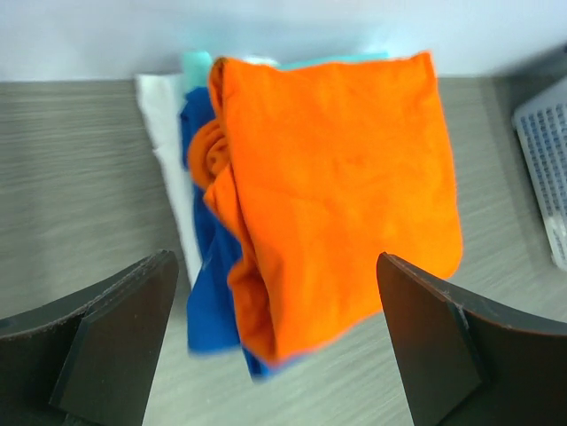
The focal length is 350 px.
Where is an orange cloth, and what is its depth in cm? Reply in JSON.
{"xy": [322, 163], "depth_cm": 21.2}
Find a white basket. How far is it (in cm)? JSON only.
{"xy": [540, 120], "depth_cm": 51.3}
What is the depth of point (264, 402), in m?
0.314
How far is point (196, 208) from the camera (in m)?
0.234
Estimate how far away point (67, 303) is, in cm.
8.8
